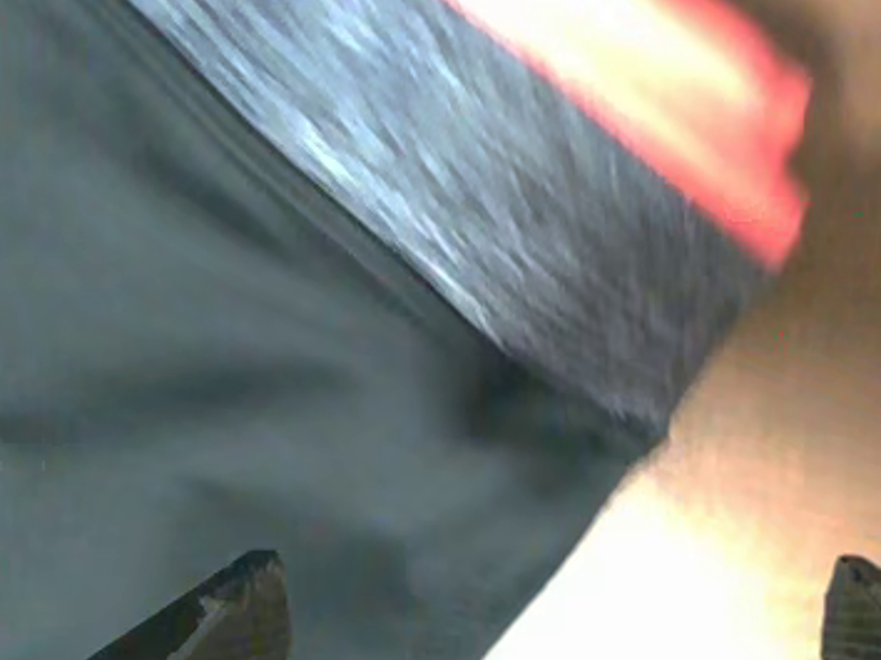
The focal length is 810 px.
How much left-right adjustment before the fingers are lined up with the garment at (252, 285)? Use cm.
left by 6.9 centimeters
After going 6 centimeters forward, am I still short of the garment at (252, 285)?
yes
